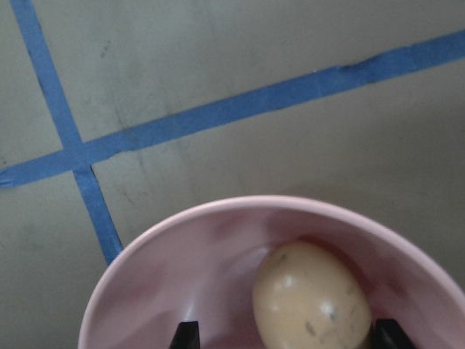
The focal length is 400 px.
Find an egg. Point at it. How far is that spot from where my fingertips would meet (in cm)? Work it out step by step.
Where the fingertips would meet: at (285, 339), depth ≈ 16.0 cm
Egg: at (314, 315), depth ≈ 13.7 cm
Ahead = object depth - fingertip depth = 13.7 - 16.0 = -2.3 cm
Right of the fingertips ≈ 0.8 cm
Down from the fingertips ≈ -1.7 cm
Total distance = √(ahead² + right² + down²) = √((-2.3)² + 0.8² + (-1.7)²) = 3.0 cm
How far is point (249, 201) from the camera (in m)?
0.12
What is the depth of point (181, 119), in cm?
17.0
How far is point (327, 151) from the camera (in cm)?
16.1
